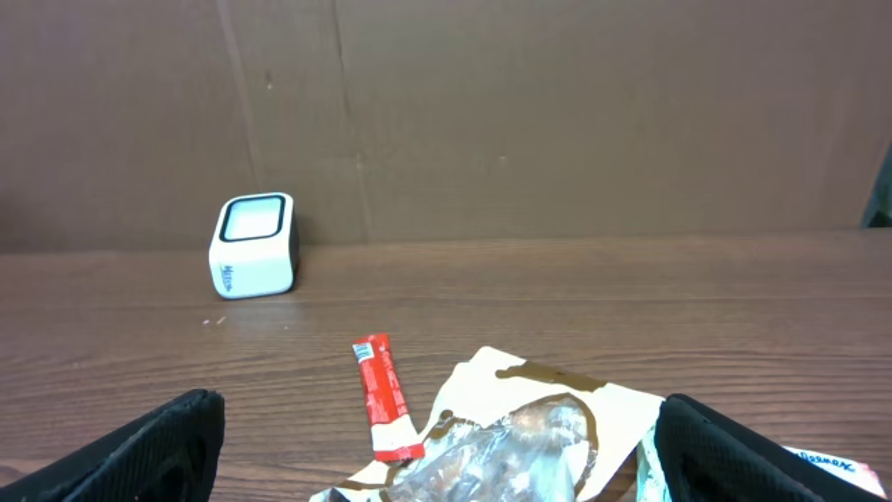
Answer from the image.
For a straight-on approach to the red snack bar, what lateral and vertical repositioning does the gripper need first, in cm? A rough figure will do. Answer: 3 centimeters to the left / 18 centimeters down
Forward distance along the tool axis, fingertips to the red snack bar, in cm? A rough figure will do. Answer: 15 centimeters
